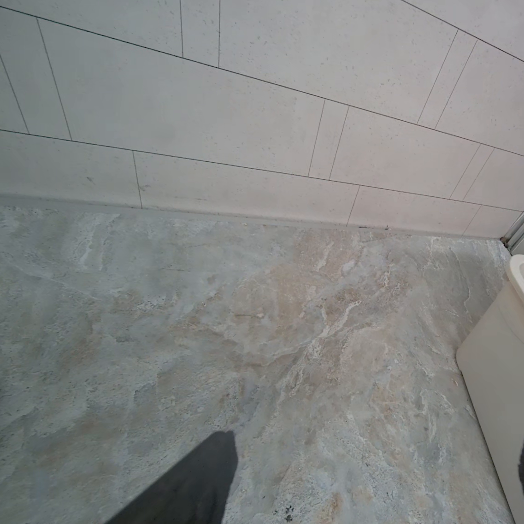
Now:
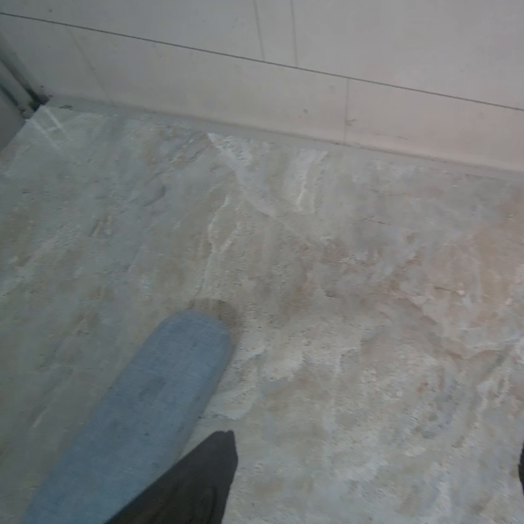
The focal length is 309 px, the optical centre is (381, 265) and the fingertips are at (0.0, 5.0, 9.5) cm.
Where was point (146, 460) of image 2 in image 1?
out of view
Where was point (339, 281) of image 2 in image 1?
[133, 326]
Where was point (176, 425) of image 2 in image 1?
out of view
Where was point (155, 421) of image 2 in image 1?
out of view
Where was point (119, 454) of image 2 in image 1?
out of view
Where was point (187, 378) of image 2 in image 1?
out of view
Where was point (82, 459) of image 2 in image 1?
out of view
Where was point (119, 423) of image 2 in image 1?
out of view
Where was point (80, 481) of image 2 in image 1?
out of view
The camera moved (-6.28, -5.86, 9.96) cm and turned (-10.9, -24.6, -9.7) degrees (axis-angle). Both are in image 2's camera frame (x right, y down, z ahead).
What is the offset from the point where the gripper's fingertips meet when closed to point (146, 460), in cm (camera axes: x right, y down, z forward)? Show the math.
In image 1: out of view, so can't triangulate
Depth ≈ 20.4 cm
Right of the camera ≈ -15.6 cm
Down from the camera ≈ 12.0 cm
Offset = (right, down, depth) - fingertips = (-15.6, 12.0, 20.4) - (0.0, 5.0, 9.5) = (-15.6, 7.0, 10.9) cm
Between the fingers? no
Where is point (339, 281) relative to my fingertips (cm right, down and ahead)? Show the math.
In image 1: (133, 326)
Lens distortion: small, but non-square pixels can throw off triangulation
Depth ≈ 31.6 cm
Right of the camera = (x - centre x) × depth / focal length = (339 - 381) × 31.6 / 309 = -4.3 cm
Down from the camera = (y - centre y) × depth / focal length = (281 - 265) × 31.6 / 309 = 1.6 cm
Offset = (right, down, depth) - fingertips = (-4.3, 1.6, 31.6) - (0.0, 5.0, 9.5) = (-4.3, -3.4, 22.1) cm
Between the fingers? no
